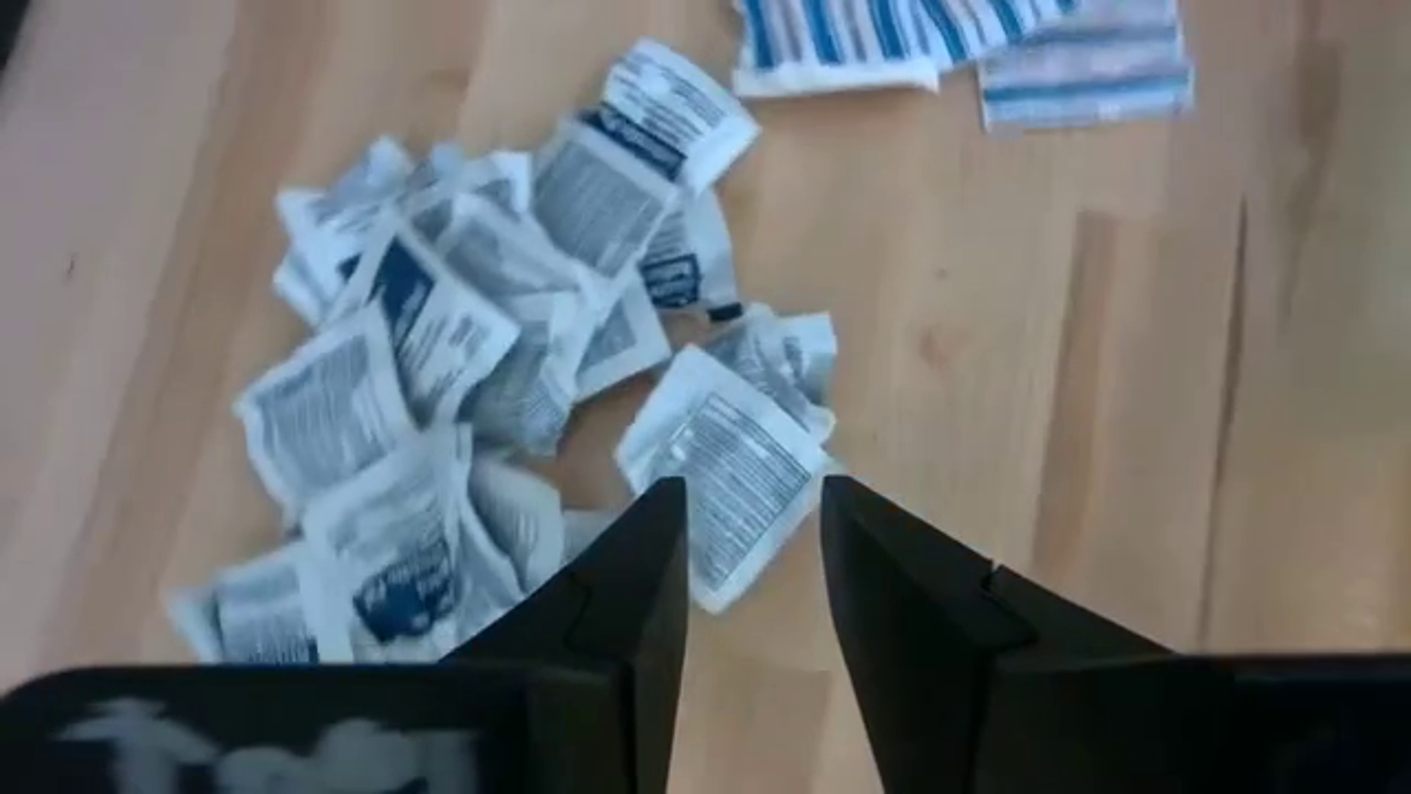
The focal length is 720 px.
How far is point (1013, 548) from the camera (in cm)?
18.3
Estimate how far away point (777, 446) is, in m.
0.17
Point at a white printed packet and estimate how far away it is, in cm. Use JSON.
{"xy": [713, 433], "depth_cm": 17.3}
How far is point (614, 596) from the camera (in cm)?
7.0
